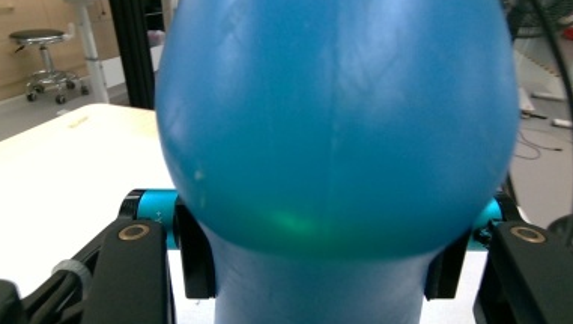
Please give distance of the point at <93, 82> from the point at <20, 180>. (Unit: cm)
176 centimetres.
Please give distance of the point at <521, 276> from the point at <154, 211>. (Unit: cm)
8 centimetres.
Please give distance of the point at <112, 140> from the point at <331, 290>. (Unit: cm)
39 centimetres.
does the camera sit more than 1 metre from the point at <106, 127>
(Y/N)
N.
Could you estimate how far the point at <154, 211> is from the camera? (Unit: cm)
8 centimetres.
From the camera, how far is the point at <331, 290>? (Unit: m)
0.06 metres.
